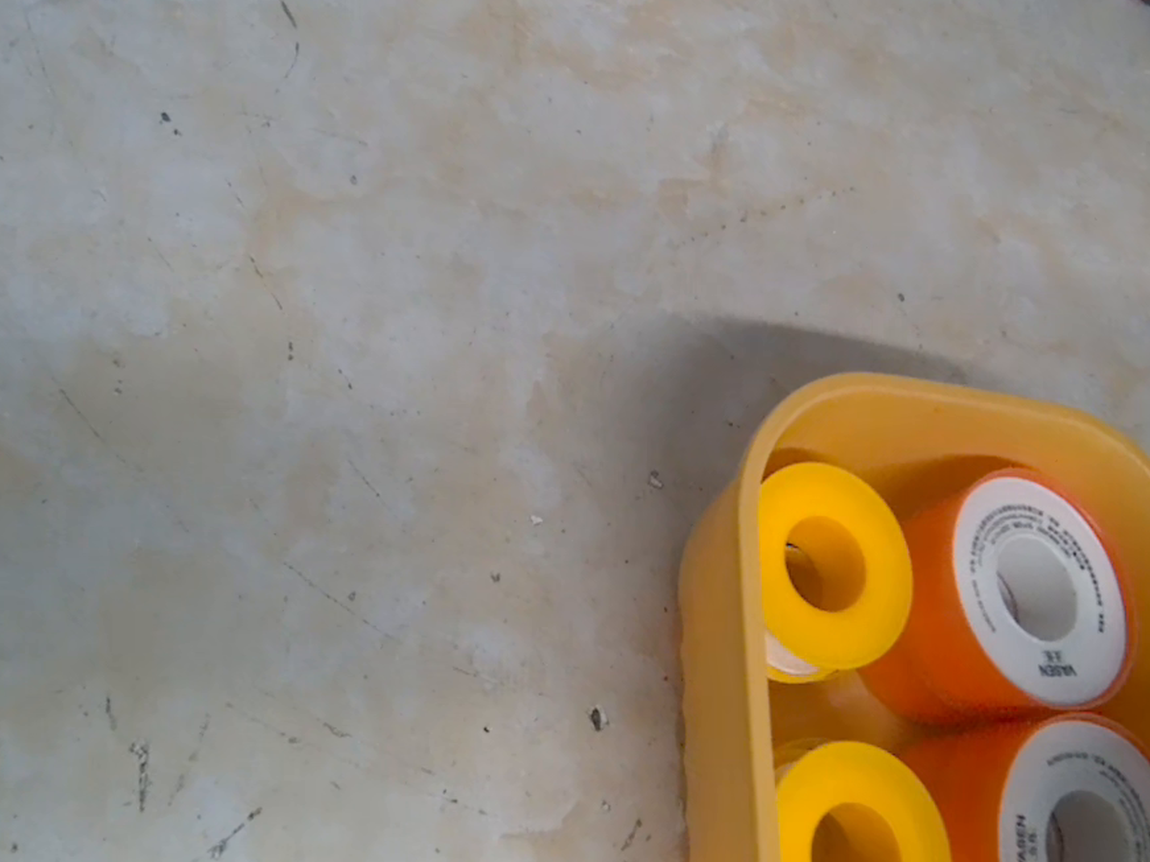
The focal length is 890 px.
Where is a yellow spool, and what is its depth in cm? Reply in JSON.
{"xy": [833, 621], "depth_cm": 25.3}
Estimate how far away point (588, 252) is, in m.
0.32
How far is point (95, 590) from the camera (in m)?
0.24
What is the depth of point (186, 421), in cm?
26.3
